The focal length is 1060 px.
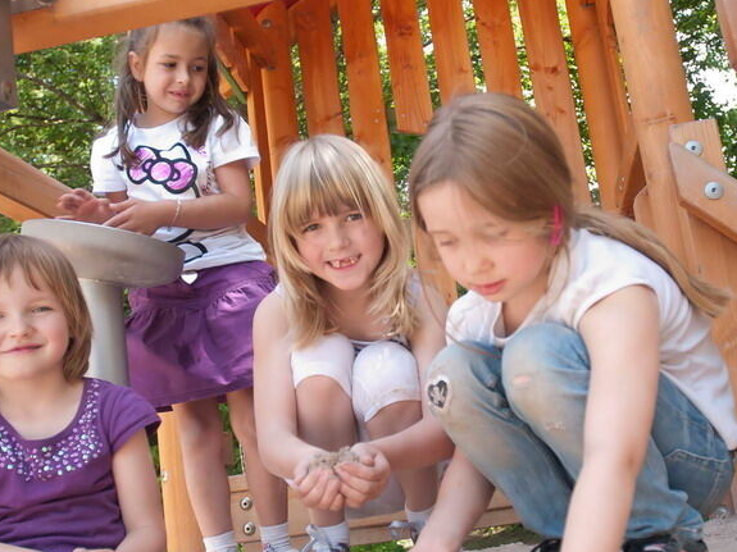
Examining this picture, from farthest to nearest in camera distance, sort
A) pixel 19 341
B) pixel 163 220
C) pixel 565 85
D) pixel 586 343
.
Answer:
pixel 565 85 → pixel 163 220 → pixel 19 341 → pixel 586 343

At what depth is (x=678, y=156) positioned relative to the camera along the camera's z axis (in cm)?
247

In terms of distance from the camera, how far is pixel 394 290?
2.11 m

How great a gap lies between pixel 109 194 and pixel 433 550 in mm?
1572

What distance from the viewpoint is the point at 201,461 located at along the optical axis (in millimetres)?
2753

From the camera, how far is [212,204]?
2664mm

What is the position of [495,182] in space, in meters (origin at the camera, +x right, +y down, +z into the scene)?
(0.18, -0.13, 1.51)

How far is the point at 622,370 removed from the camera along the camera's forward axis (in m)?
1.37

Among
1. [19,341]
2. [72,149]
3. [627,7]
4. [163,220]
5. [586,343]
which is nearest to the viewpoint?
[586,343]

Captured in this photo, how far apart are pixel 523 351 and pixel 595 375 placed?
181 mm

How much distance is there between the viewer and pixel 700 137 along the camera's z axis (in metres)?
2.56

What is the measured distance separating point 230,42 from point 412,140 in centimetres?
510

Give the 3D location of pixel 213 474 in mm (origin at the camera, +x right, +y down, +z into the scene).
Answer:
(-395, 508, 2720)

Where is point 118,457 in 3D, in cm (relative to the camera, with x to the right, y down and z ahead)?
(-43, 31, 183)

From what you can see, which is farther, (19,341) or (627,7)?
(627,7)

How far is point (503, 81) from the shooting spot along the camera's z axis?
4.61 meters

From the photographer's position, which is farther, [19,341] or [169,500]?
[169,500]

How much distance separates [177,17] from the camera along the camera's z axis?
5.72ft

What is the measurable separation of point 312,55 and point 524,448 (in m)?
3.57

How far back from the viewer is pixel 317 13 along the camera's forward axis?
16.2 ft

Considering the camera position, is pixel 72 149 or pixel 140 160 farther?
pixel 72 149

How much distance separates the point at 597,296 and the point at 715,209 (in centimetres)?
100

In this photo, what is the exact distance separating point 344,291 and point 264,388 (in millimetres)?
256
